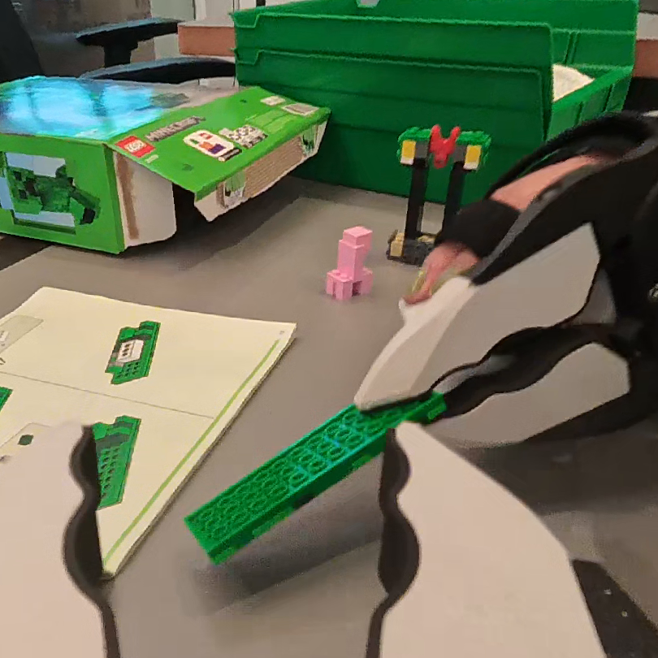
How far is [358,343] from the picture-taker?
386 mm

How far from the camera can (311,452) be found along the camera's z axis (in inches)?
9.16

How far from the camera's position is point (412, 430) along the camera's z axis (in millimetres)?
124

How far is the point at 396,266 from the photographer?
488 millimetres

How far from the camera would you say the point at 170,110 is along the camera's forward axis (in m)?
0.536

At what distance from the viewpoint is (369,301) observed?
17.13 inches

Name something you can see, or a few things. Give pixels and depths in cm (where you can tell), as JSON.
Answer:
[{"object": "open instruction booklet", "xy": [49, 412]}, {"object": "small black-post build", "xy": [436, 191]}, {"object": "green Lego box", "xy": [69, 166], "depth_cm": 47.2}]

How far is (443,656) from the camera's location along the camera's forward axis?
72 millimetres

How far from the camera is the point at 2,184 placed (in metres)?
0.500
